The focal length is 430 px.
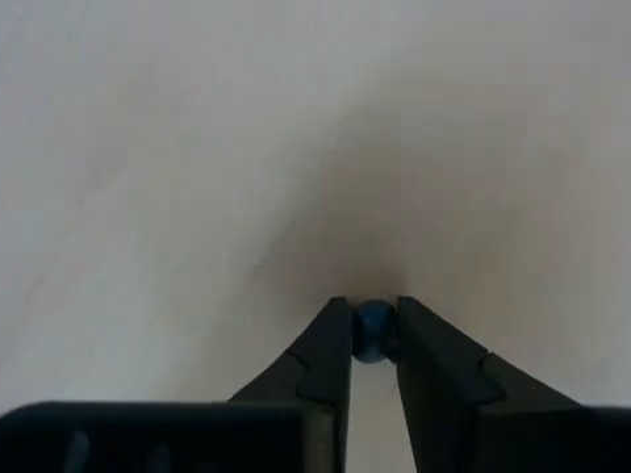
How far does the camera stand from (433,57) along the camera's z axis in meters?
0.097

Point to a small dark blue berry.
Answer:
(372, 333)

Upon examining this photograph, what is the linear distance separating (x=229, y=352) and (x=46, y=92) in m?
0.077

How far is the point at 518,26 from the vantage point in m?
0.096

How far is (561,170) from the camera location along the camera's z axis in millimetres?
101

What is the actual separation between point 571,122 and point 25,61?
0.129 m

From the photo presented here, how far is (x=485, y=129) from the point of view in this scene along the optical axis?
100 millimetres

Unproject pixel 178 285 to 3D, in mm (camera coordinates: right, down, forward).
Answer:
(-35, 13, 109)

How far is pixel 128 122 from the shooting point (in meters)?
0.102

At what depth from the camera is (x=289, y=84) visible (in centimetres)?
9.9

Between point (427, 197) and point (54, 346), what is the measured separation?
0.342 feet

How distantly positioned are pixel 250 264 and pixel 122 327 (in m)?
0.038

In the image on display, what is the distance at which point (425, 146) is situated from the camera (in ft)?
0.332

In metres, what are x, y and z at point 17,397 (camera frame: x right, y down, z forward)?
(-0.081, 0.044, 0.115)

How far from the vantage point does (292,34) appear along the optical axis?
0.320 feet
